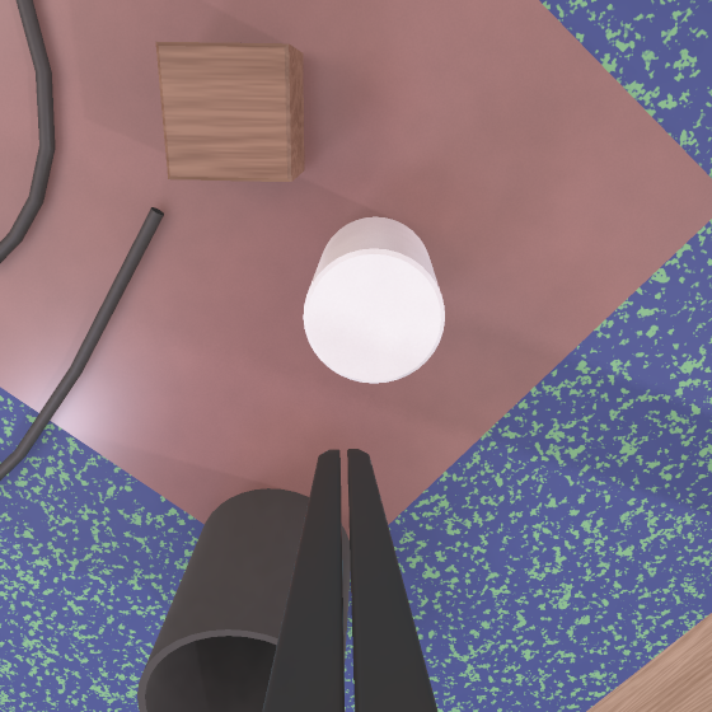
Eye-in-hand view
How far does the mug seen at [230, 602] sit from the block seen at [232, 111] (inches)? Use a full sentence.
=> Going straight from the block seen at [232, 111] to the mug seen at [230, 602] covers 7.0 in.
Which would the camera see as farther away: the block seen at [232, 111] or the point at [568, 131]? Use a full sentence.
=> Between the block seen at [232, 111] and the point at [568, 131], the object deeper in the scene is the point at [568, 131].
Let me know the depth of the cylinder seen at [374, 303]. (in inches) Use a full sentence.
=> The distance from the camera to the cylinder seen at [374, 303] is 8.2 in.
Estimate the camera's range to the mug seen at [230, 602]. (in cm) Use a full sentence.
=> The mug seen at [230, 602] lies at roughly 24.2 cm from the camera.
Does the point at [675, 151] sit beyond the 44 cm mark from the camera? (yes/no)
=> no
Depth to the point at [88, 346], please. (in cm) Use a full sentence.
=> From where the picture was taken, the point at [88, 346] is about 28.2 cm away.
